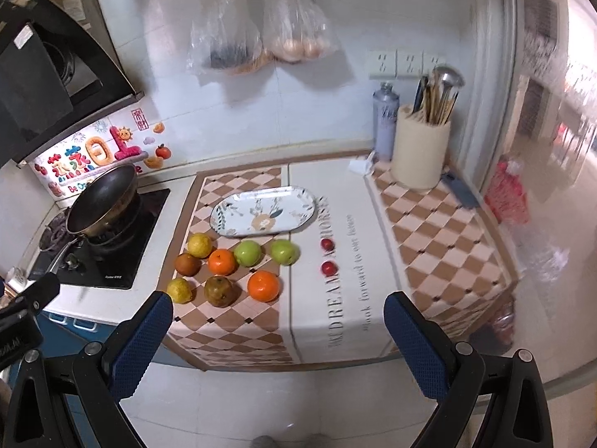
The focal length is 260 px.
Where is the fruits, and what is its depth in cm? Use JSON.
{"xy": [234, 266], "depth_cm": 56.1}
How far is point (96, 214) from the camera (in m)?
0.73
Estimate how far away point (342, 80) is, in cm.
64.5
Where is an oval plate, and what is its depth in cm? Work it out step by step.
Location: (263, 210)
Opposite edges: (210, 219), (316, 205)
Apparent size = sqrt((316 - 210)**2 + (219 - 205)**2) = 107 px
Real size ~ 28.4 cm
Distance from the camera = focal length * real size / apparent size = 260 * 28.4 / 107 = 69.0 cm
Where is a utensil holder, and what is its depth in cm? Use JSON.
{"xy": [420, 154], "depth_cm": 56.0}
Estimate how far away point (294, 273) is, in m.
0.54
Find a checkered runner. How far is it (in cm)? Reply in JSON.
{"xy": [234, 336], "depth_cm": 49.4}
